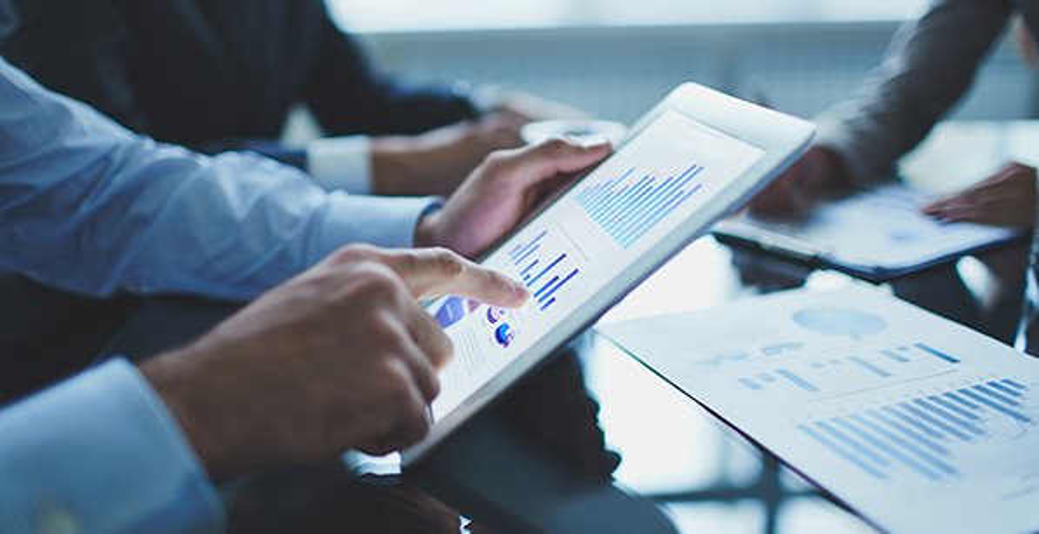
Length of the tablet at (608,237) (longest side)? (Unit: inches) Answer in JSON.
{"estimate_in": 9.6}
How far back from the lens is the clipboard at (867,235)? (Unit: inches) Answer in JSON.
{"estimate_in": 32.3}
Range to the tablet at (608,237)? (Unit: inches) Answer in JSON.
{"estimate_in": 23.5}
